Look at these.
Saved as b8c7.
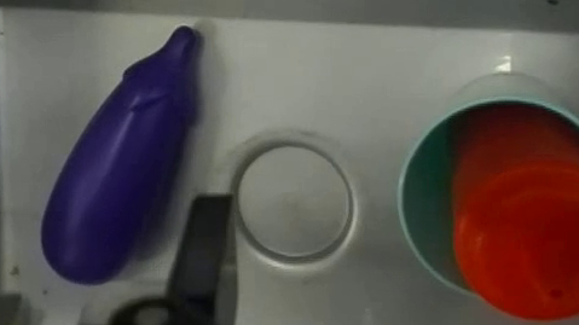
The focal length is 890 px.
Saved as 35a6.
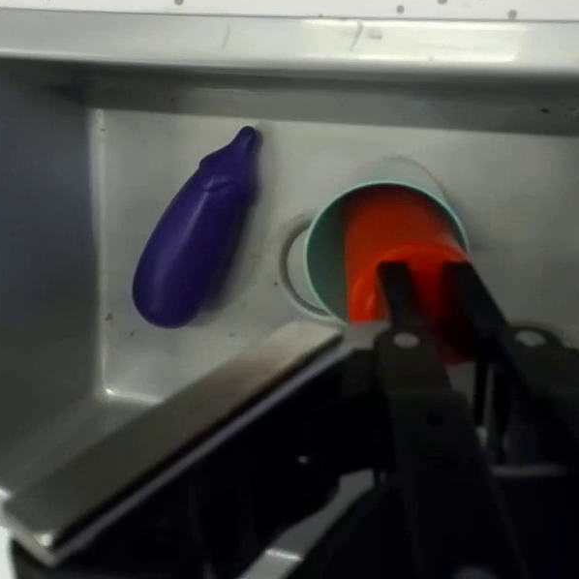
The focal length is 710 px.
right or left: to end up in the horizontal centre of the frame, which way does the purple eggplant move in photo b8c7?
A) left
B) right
B
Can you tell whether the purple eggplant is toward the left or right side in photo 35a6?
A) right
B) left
B
